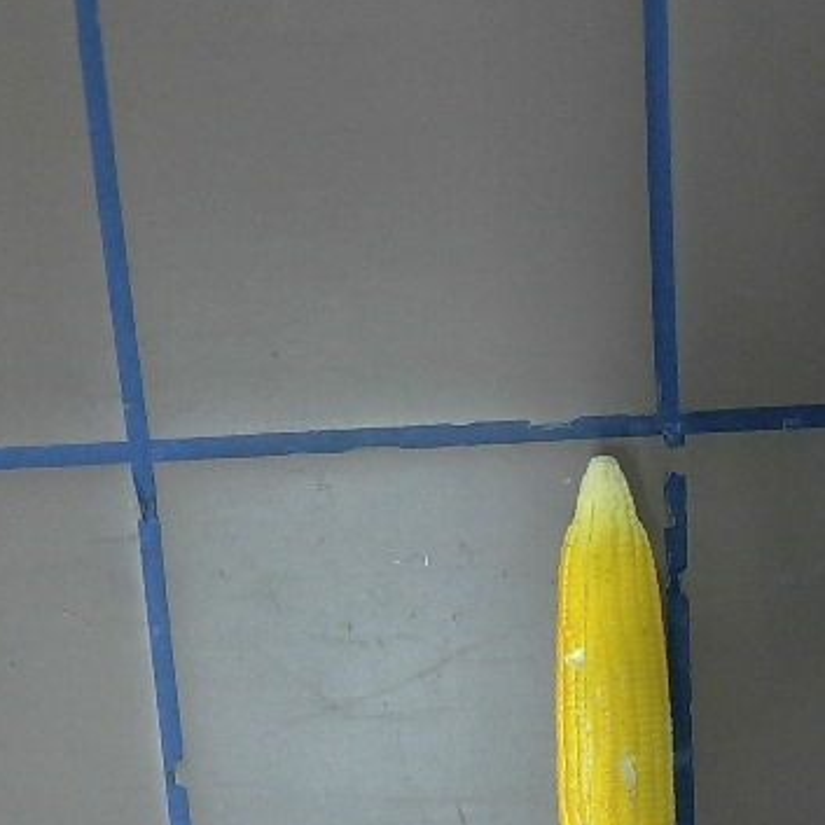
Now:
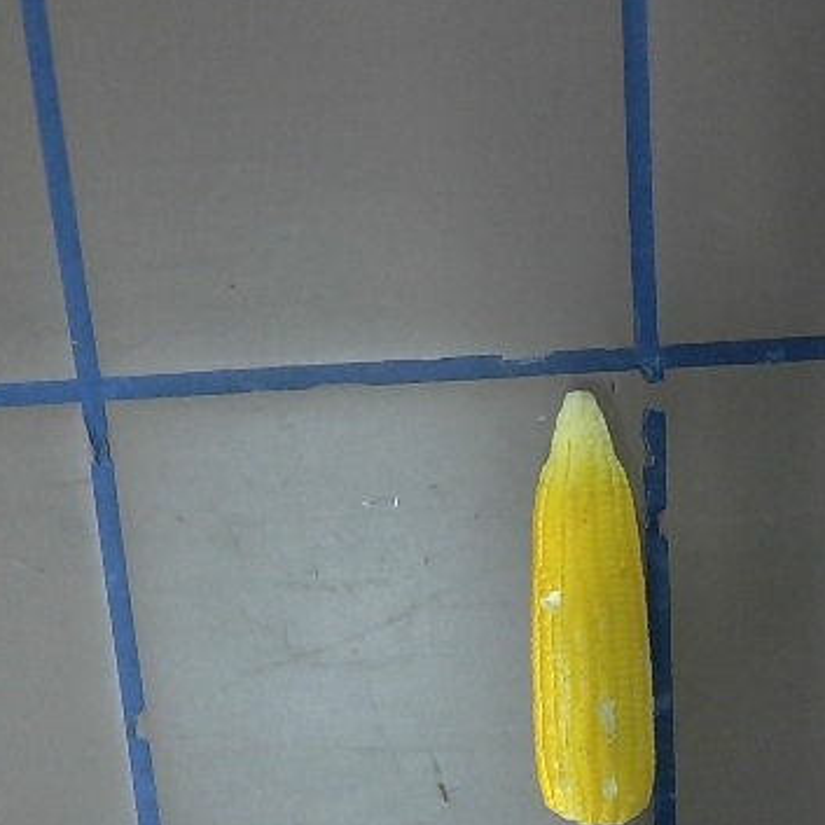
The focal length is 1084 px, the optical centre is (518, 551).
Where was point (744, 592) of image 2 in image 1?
[763, 650]
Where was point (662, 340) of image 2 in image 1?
[683, 406]
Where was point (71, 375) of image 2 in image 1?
[122, 437]
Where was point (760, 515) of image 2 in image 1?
[778, 576]
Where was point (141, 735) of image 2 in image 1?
[179, 782]
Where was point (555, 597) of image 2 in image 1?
[578, 654]
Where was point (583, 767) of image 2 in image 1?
[604, 821]
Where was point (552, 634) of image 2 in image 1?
[575, 690]
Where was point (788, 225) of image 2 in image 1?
[805, 299]
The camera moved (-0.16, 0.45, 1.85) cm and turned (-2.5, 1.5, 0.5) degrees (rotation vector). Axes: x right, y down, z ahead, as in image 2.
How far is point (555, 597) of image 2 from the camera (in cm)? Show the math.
Match in image 1: (578, 654)
Lens distortion: small
Corrected for the turn = (578, 654) rotated by (2.5, -1.5, -0.5) degrees = (550, 606)
Shift in y = 606 - 597 = 9 px, too small to triangulate
Depth by eye: about 43.6 cm
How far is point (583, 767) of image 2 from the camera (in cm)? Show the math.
Match in image 1: (604, 821)
Lens distortion: small
Corrected for the turn = (604, 821) rotated by (2.5, -1.5, -0.5) degrees = (577, 770)
Shift in x = 577 - 583 = -6 px, too small to triangulate
Depth by eye: about 44.6 cm
